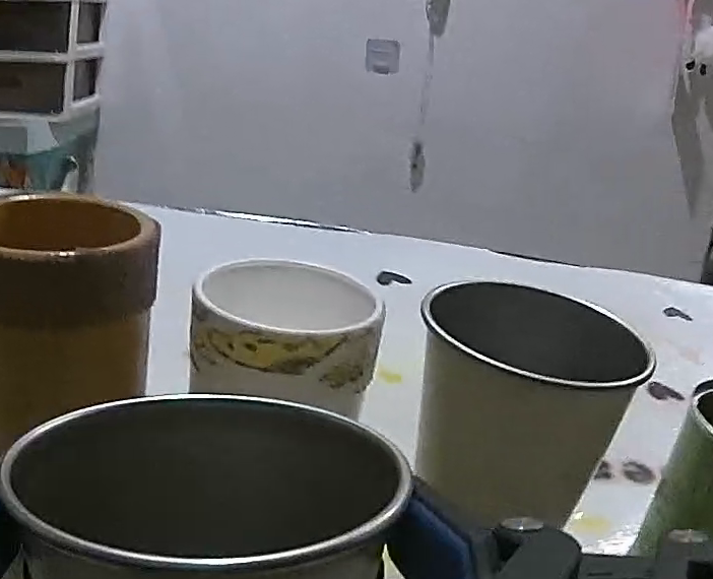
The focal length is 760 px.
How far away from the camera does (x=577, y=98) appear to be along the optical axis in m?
1.224

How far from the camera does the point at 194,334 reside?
243mm

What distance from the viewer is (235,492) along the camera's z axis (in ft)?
0.520

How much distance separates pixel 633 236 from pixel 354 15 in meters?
0.615

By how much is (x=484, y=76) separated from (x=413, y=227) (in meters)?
0.285

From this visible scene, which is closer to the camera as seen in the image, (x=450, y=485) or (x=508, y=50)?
(x=450, y=485)

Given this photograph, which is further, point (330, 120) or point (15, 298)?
point (330, 120)

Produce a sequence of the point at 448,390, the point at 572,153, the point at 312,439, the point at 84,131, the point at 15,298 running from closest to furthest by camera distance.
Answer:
the point at 312,439, the point at 15,298, the point at 448,390, the point at 84,131, the point at 572,153

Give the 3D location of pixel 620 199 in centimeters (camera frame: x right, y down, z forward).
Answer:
(47.0, -15.7, 128.1)

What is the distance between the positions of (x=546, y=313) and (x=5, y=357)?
197mm

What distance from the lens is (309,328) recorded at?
0.235 meters

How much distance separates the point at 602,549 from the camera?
0.310m

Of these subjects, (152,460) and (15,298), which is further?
(15,298)

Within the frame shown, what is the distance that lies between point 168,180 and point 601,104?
76.0 centimetres

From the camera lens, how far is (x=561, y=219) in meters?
1.294

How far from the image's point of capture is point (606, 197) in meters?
1.281

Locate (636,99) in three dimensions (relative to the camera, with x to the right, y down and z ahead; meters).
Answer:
(0.492, -0.322, 1.219)

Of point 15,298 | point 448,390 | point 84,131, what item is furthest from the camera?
point 84,131

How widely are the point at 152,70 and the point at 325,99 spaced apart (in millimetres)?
294

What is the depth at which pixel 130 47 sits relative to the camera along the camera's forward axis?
3.919ft

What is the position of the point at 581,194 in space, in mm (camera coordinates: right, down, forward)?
(396, -164, 1278)

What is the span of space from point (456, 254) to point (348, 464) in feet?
1.734

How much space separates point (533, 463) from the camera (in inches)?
9.35
